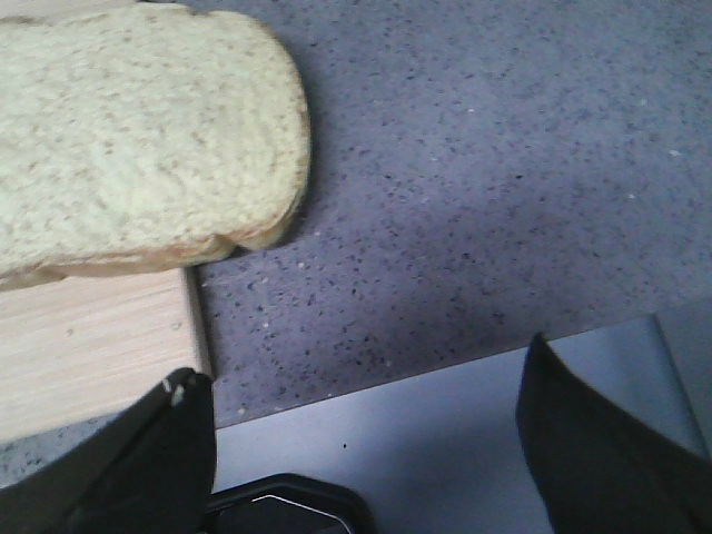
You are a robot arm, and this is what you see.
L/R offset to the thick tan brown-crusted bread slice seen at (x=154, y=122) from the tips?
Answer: left: 8.5 cm
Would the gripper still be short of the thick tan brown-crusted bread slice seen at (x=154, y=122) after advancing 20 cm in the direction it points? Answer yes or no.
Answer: no
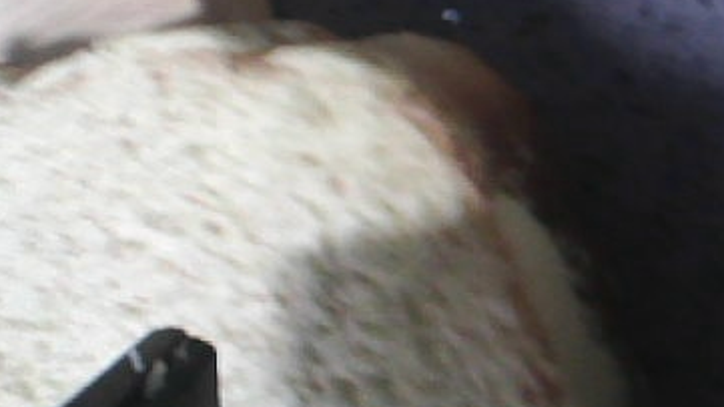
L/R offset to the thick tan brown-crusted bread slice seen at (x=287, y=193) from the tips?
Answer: left: 2.7 cm
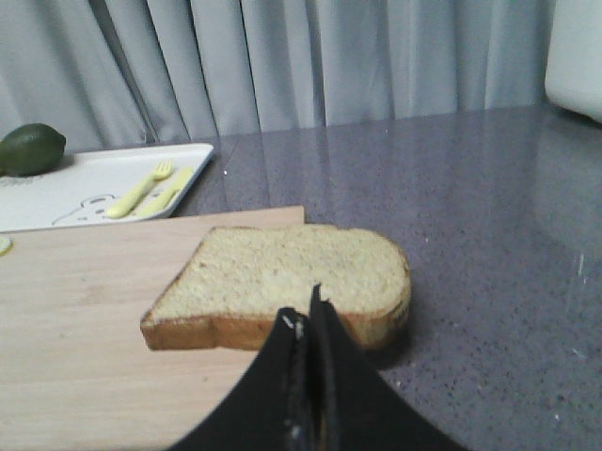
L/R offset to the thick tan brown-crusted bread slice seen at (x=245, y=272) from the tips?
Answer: left: 3.6 cm
